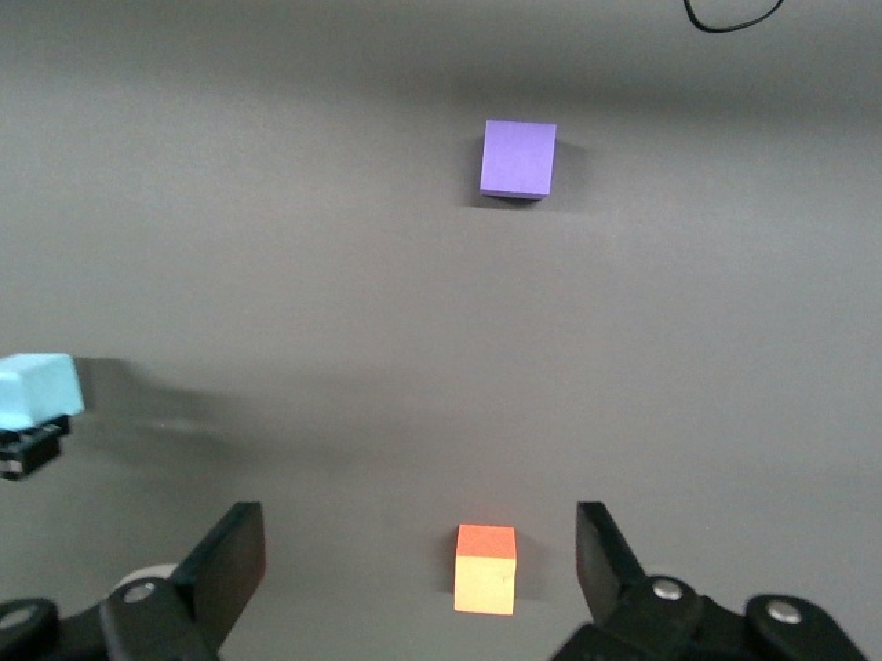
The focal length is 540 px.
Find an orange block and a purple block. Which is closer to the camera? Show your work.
Orange block: at (485, 566), depth: about 53.0 cm
Purple block: at (518, 157), depth: about 46.4 cm
Comparison: 46.4 < 53.0
Closer to the camera: purple block
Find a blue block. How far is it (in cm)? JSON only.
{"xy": [37, 387], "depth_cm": 49.8}
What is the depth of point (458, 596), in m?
0.537
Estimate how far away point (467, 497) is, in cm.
58.3
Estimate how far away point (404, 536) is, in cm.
59.7
